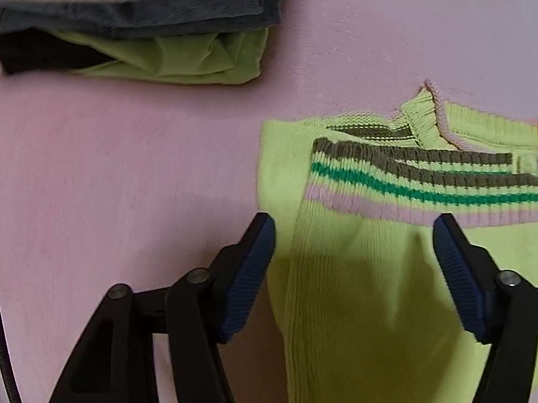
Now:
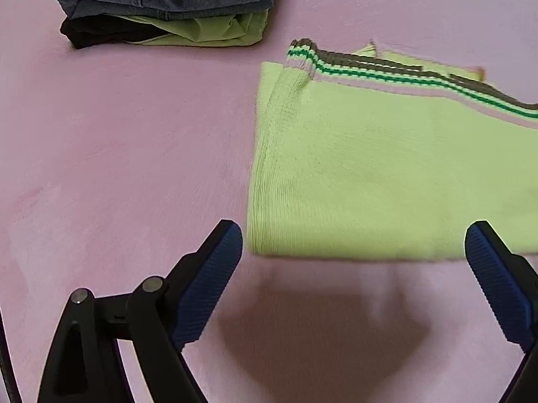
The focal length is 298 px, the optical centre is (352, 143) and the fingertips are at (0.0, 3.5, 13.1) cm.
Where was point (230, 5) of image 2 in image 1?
[210, 19]
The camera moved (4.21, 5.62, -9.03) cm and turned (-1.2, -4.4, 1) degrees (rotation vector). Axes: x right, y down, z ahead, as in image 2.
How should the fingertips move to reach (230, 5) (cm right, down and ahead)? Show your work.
Match in image 1: (210, 19)
Lens distortion: too large to triangulate
Depth by eye ≈ 21.4 cm
Right of the camera ≈ -10.2 cm
Down from the camera ≈ -11.6 cm
Offset = (right, down, depth) - fingertips = (-10.2, -11.6, 21.4) - (0.0, 3.5, 13.1) = (-10.2, -15.1, 8.3) cm
Between the fingers? no
